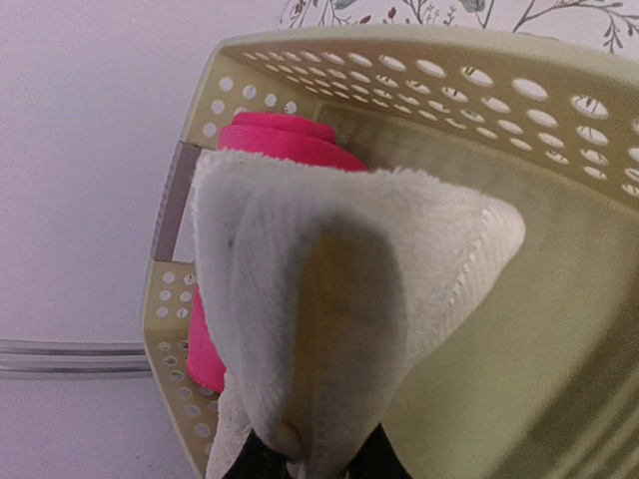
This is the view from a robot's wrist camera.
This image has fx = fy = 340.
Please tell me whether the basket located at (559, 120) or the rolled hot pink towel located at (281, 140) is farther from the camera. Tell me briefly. The rolled hot pink towel, I'd say.
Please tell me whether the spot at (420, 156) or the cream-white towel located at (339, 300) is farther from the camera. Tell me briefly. The spot at (420, 156), I'd say.
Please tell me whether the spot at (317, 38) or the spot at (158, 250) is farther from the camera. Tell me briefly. The spot at (158, 250), I'd say.
